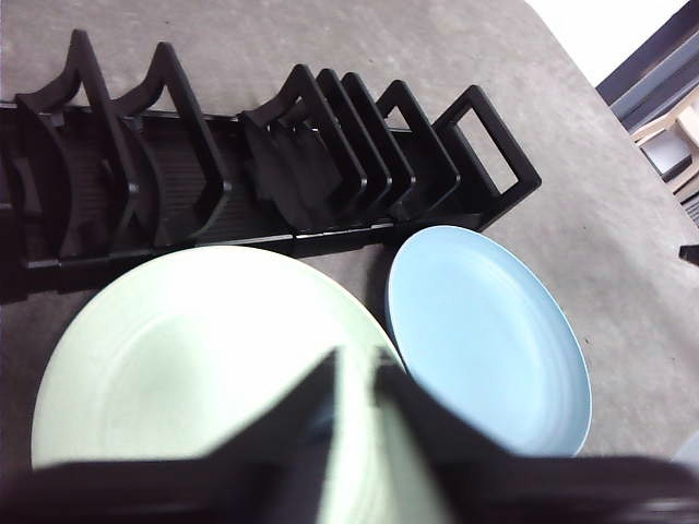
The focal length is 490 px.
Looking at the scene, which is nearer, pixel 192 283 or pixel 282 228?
pixel 192 283

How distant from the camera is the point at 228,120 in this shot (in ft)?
1.178

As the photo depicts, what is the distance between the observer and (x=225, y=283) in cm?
29.7

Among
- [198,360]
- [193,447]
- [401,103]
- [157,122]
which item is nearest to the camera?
[193,447]

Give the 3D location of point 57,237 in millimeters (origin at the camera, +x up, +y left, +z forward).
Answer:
(13, 153, 253)

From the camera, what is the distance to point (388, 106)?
0.414 metres

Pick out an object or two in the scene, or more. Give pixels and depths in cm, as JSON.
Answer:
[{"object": "green plate", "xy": [198, 361], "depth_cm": 27.9}]

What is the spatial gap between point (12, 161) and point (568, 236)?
0.539 m

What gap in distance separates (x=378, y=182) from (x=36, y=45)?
246 mm

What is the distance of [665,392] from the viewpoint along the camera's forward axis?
52.0cm

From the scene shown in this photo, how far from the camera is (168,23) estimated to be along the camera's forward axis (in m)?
0.406

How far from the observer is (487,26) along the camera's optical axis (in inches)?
31.70

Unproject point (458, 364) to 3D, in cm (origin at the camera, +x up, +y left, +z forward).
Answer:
(-7.8, -7.7, 38.1)

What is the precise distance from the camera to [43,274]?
248 mm

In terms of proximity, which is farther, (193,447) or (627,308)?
(627,308)

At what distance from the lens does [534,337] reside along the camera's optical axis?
439mm

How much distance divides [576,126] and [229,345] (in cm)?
69.8

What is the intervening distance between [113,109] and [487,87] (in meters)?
0.553
